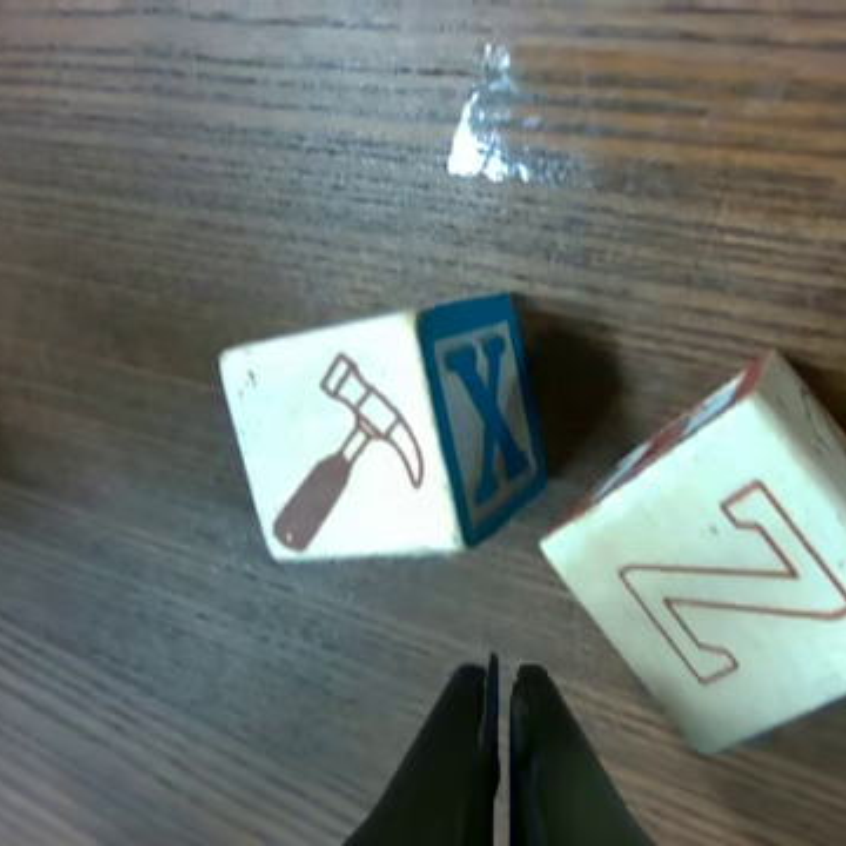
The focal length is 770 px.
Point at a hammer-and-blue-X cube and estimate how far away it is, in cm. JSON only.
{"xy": [381, 400], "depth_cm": 8.8}
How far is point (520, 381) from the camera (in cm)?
10.9
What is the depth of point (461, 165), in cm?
11.0
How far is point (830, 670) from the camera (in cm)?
7.4
